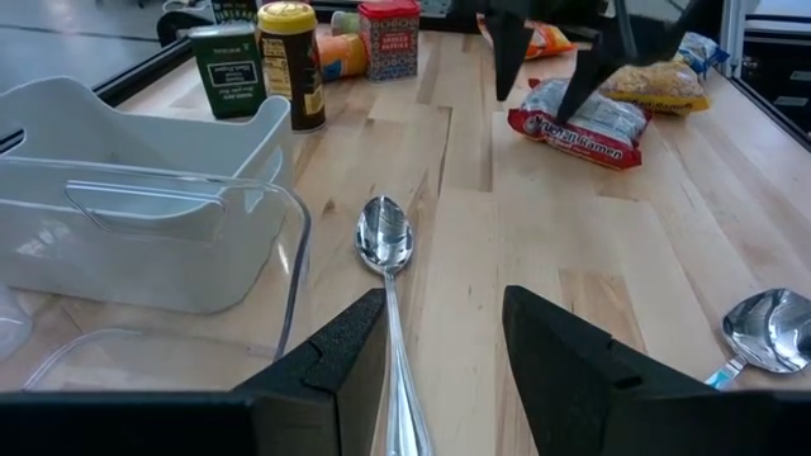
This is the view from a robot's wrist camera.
sideways move needed to align with the packet seen at (577, 120)? Round it. Answer: 14 cm to the right
sideways move needed to align with the spoon seen at (384, 241)? Round it. Answer: 3 cm to the left
Estimate depth: the spoon seen at (384, 241). Round it. Answer: ~27 cm
In the wrist image, what vertical offset does the packet seen at (577, 120) have from the end effector's pointing axis? Round it. Answer: 2 cm up
What distance separates the packet seen at (577, 120) from the camera? Round it. Answer: ~37 cm
